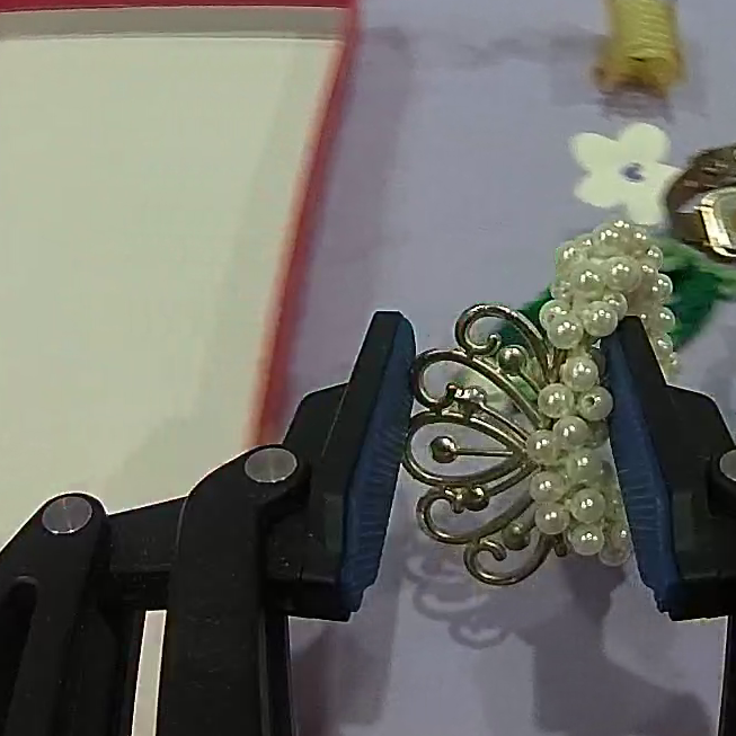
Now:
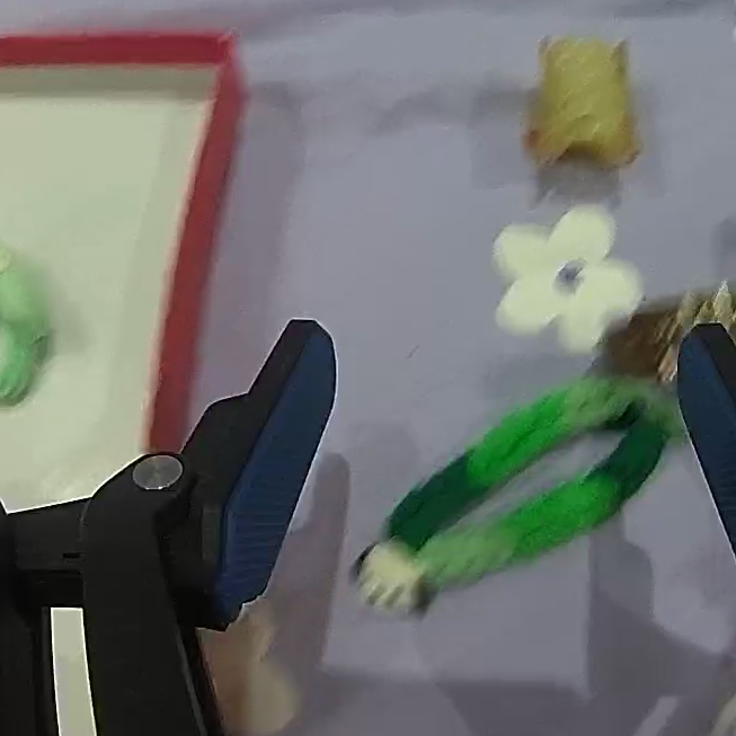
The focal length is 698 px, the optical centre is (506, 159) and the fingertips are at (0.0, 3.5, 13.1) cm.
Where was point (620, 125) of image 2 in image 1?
[671, 54]
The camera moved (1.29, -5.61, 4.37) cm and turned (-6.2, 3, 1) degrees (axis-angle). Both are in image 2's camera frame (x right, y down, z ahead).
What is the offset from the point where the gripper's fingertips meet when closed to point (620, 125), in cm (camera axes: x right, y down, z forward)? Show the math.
In image 1: (671, 54)
Lens distortion: small
Without the rotation = (671, 54) rotated by (6.2, -3, -1) degrees = (634, -26)
Disparity in y = -26 - 125 = -151 px
Pixels from centre = -26 - 159 = -185 px
Depth = (focal length * move down - pixels from centre * move ahead) / disparity = (698 * (-5.61) - (-185) * 4.37) / (-151) = (-3915.78 - (-808.45)) / (-151) = -3107.33 / (-151) = 20.6 cm
Right of the camera = (x - centre x) * depth / focal length = (620 - 506) * 20.6 / 698 = 3.4 cm
Down from the camera = (y - centre y) * depth / focal length = (125 - 159) * 20.6 / 698 = -1.0 cm
From the fingertips = (right, down, depth) - fingertips = (3.4, -1.0, 20.6) - (0.0, 3.5, 13.1) = (3.4, -4.5, 7.5) cm
Is that point where the fingertips would close? no
